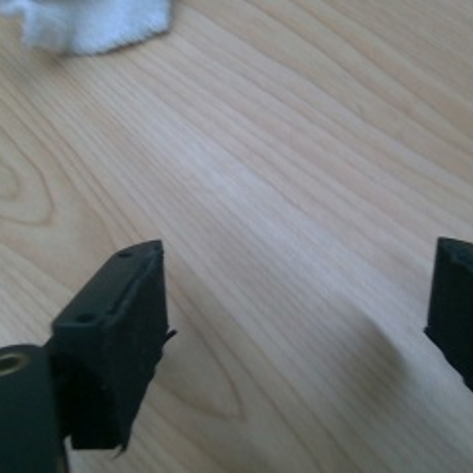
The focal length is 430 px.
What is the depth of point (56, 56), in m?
0.152
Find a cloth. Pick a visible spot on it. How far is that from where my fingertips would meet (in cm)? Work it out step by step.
Where the fingertips would meet: pixel (295, 261), depth ≈ 11.2 cm
Cloth: pixel (89, 24), depth ≈ 15.9 cm
Forward = object depth - fingertip depth = 15.9 - 11.2 = 4.7 cm
Right of the fingertips ≈ -7.3 cm
Down from the fingertips ≈ -8.6 cm
Distance = √(forward² + right² + down²) = √(4.7² + (-7.3)² + (-8.6)²) = 12.2 cm
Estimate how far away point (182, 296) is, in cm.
11.6
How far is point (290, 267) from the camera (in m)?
0.123
